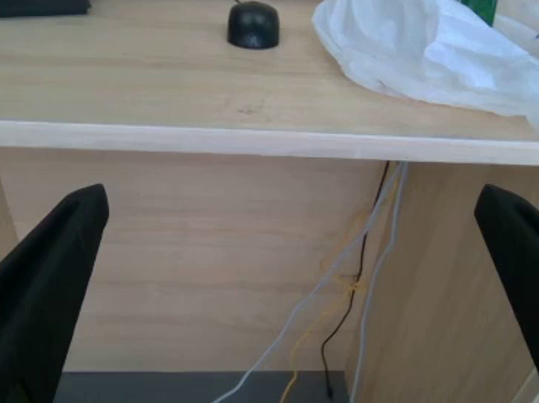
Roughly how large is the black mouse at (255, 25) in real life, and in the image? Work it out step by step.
True size ≈ 4.8 cm
Endpoints: (229, 25), (279, 25)
Size in the image = 279 − 229 = 50 px
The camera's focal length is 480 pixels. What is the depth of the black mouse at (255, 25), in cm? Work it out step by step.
Depth = focal length × true size / size in the image = 480 × 4.8 / 50 = 46.1 cm
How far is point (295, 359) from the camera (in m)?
1.222
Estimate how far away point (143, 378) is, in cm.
121.3
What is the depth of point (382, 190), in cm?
89.1
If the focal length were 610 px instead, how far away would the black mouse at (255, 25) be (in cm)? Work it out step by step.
Depth = focal length × true size / size in the image = 610 × 4.8 / 50 = 58.6 cm
